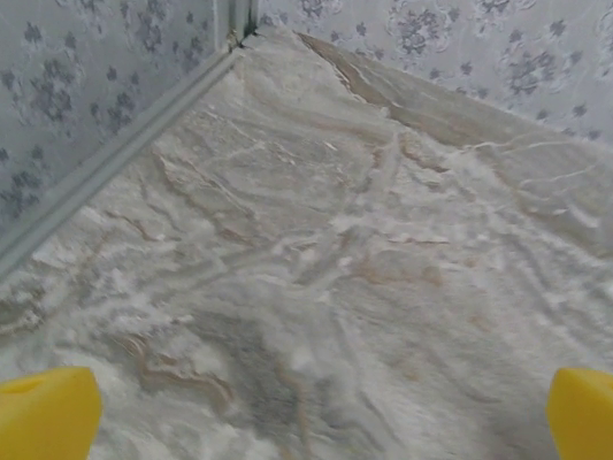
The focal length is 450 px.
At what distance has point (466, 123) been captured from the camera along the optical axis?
1.368 feet

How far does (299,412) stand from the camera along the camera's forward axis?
0.815 ft

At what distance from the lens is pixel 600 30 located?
0.372 meters

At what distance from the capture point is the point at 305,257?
1.015 feet

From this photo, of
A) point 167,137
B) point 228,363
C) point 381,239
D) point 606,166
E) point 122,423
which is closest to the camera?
point 122,423

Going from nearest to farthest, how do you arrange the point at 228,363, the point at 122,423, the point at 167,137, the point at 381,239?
1. the point at 122,423
2. the point at 228,363
3. the point at 381,239
4. the point at 167,137

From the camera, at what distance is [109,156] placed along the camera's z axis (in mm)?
378

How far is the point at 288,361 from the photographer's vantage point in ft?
0.868

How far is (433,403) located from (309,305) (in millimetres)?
92

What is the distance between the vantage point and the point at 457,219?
1.133 feet

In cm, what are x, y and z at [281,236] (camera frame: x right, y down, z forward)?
(-1.8, 0.4, 31.7)

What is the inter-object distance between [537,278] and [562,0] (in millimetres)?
239

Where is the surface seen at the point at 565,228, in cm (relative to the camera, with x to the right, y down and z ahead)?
(20.6, -0.1, 35.2)

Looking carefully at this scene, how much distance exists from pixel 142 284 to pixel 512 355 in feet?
0.778

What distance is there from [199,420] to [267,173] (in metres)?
0.184

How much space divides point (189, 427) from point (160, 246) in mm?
117

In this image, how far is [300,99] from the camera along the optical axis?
1.345 feet

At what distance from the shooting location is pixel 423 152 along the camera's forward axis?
386 mm

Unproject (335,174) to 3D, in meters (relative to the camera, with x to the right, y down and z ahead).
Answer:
(0.023, -0.044, 0.359)

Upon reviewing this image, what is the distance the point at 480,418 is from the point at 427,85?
31.6 centimetres

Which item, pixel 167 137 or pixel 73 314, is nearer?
pixel 73 314

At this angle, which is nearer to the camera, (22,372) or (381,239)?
(22,372)

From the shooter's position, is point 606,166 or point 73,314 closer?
point 73,314
